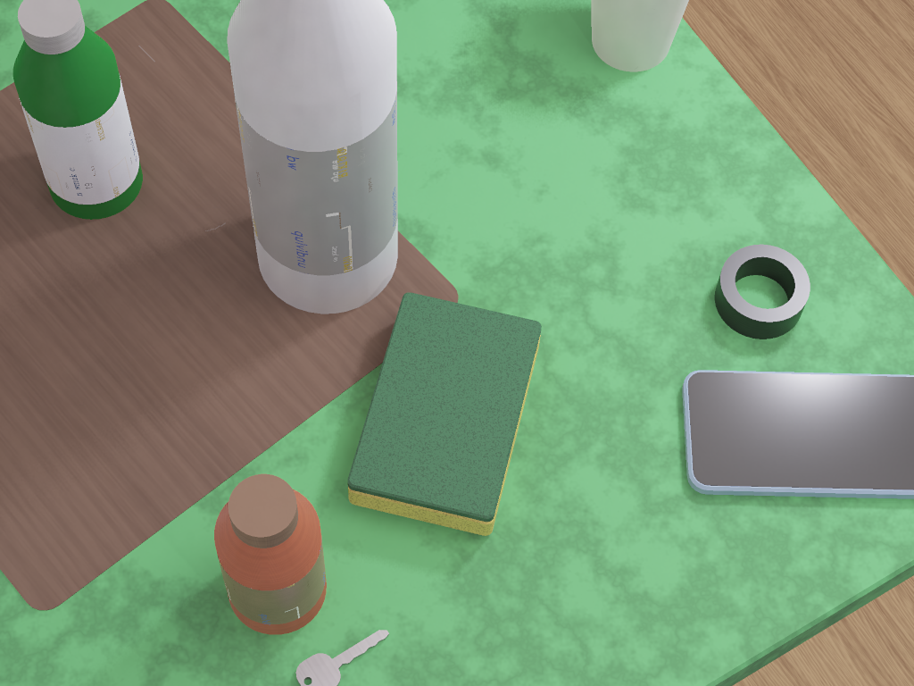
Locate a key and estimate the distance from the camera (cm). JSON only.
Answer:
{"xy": [330, 667], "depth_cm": 82.0}

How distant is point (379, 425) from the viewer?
0.857 meters

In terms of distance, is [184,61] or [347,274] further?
[184,61]

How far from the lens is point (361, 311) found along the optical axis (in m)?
0.917

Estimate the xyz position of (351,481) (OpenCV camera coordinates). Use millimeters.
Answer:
(-52, 68, 842)

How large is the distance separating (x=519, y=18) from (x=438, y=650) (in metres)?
0.391

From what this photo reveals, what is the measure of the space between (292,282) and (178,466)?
11.2 cm

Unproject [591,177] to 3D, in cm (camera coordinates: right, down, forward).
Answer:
(7.5, -9.3, 96.3)

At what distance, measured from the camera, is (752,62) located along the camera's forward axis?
6.630 feet

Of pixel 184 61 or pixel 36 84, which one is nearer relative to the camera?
pixel 36 84

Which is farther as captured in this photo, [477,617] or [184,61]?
[184,61]

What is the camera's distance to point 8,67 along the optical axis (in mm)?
988

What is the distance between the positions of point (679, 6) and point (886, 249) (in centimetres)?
101.8

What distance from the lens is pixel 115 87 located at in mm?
868

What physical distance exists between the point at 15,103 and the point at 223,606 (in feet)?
1.077

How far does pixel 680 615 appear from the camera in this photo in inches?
33.09

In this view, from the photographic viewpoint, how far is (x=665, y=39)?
0.977 meters

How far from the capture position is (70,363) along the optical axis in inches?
35.31
